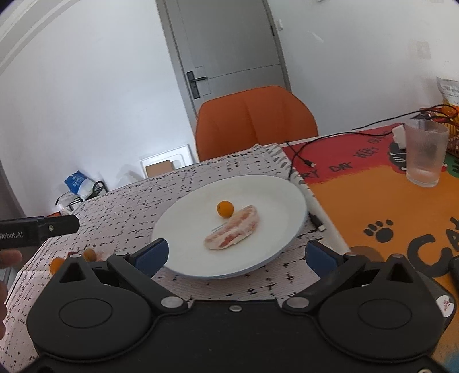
Need to know the nearer one: the peeled pinkish citrus segment or the small round orange fruit.
The peeled pinkish citrus segment.

Need depth of the white plate from the camera.
27.8 cm.

How long is the peeled pinkish citrus segment at its longest point?
8.2 cm.

